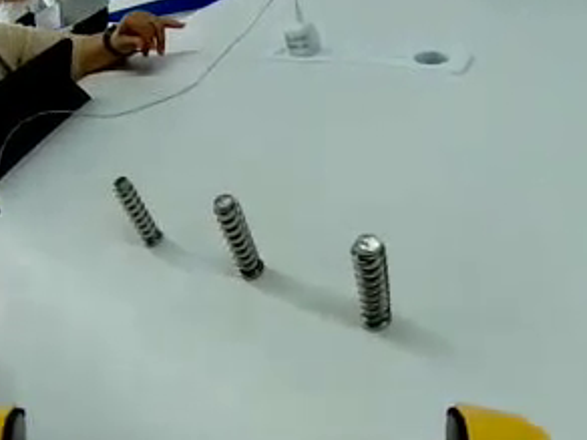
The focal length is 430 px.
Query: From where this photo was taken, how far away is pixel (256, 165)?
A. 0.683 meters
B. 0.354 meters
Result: B.
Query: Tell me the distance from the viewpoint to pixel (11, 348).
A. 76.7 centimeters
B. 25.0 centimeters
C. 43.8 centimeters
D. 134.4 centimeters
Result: B.
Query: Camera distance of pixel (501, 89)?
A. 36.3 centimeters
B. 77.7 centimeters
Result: A.
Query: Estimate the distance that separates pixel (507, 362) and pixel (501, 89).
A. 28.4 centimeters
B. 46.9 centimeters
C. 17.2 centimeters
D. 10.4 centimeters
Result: A.
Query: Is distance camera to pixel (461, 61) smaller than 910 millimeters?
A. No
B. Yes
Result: B.
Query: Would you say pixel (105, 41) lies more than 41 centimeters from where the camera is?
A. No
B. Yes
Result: B.
